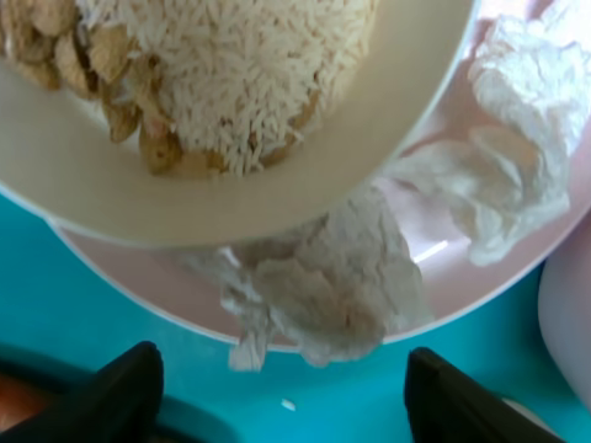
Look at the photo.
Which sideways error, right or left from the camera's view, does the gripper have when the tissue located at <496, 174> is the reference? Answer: left
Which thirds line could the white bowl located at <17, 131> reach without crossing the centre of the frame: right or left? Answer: left
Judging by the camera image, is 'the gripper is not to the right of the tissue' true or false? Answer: true
